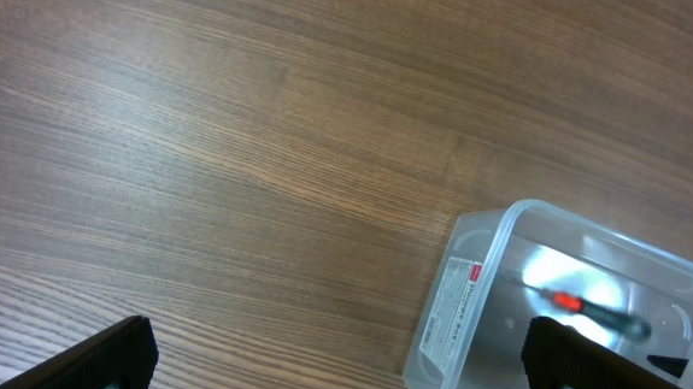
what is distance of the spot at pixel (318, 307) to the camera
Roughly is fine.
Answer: 0.33m
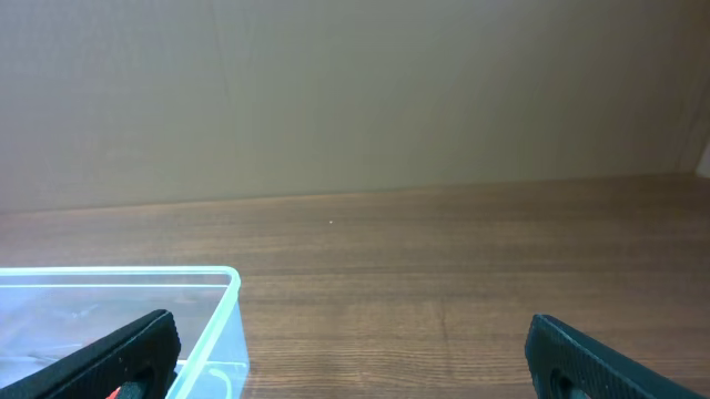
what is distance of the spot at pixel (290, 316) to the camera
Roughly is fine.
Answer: 0.37m
